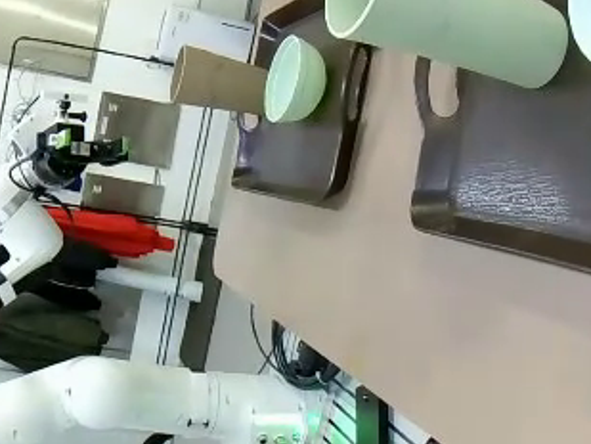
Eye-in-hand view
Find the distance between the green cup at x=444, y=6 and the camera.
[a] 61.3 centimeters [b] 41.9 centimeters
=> [b]
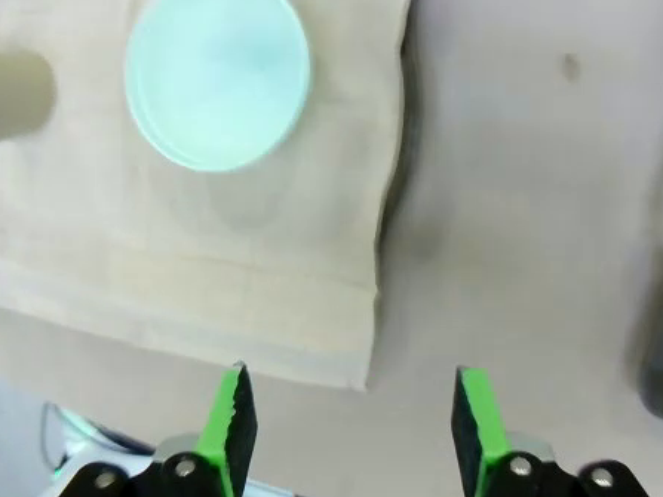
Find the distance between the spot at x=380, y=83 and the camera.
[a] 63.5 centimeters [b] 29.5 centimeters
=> [b]
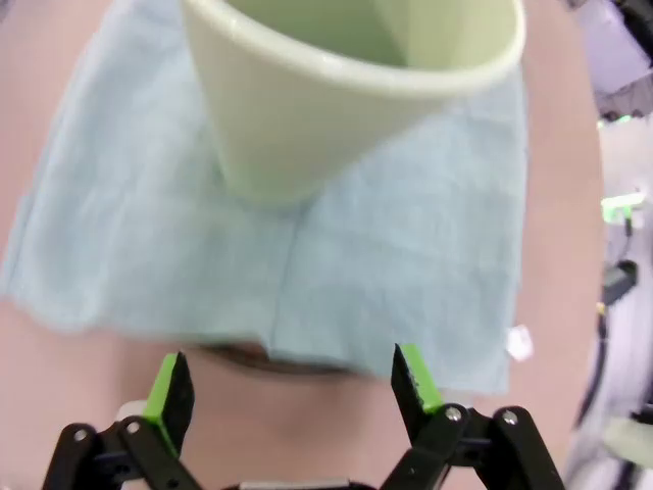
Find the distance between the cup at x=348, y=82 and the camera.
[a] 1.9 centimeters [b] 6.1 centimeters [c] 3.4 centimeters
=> [b]
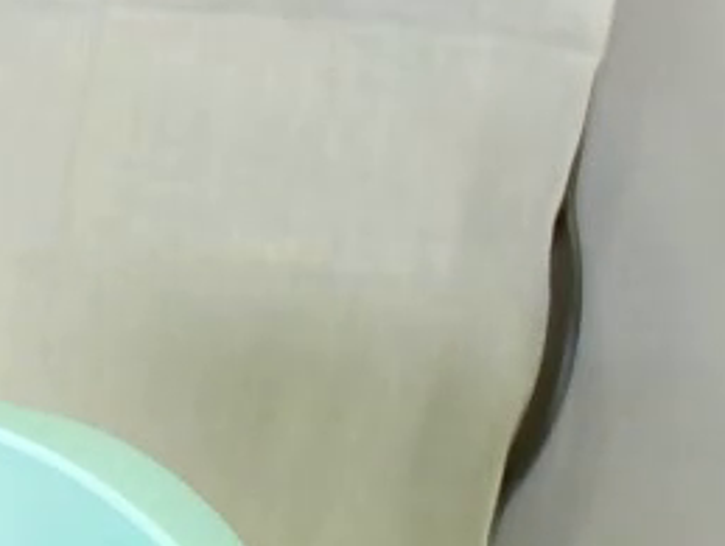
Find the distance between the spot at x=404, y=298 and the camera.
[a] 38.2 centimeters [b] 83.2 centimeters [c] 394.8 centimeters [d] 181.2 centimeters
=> [a]
